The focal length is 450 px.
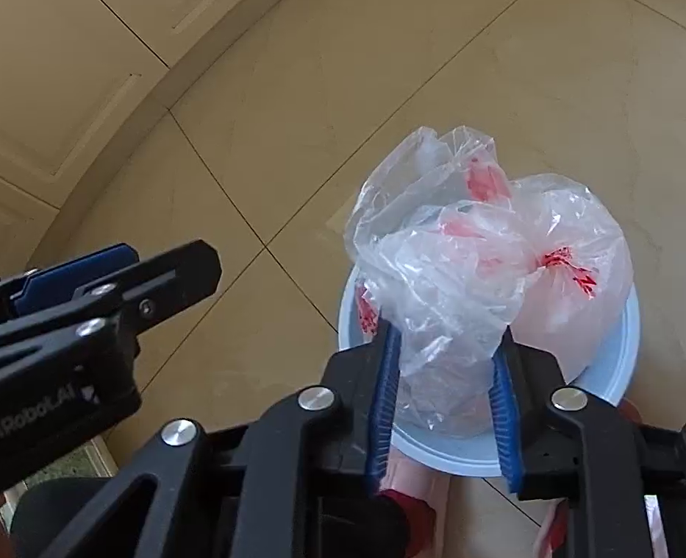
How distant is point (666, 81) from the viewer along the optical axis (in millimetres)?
521

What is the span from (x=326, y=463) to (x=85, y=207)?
3.671 feet

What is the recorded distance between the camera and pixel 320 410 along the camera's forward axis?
0.081 metres

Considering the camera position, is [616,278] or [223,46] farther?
[223,46]

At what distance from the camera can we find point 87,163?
2.904 ft

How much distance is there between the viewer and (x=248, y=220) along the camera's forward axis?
770mm

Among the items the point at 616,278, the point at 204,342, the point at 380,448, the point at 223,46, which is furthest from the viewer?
the point at 223,46

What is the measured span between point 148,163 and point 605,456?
3.387ft

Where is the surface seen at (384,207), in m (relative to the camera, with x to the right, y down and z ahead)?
(0.013, -0.022, 0.136)

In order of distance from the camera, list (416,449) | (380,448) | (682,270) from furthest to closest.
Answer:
(682,270) > (416,449) > (380,448)

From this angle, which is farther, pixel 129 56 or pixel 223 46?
pixel 223 46

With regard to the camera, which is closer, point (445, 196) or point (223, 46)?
point (445, 196)

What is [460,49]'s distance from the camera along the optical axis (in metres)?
0.682

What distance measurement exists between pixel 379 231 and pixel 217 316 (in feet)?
2.178

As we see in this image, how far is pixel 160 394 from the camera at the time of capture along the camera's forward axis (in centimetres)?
77.4

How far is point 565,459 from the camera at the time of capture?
0.066 m

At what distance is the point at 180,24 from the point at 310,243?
1.797ft

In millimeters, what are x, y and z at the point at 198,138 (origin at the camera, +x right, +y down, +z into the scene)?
(-311, -276, 879)

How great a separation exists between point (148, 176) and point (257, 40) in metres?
0.380

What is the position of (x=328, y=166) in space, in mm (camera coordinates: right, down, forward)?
(-26, -182, 729)

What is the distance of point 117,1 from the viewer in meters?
0.673

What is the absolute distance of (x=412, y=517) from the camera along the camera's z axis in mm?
473

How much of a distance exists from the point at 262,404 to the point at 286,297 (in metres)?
0.173
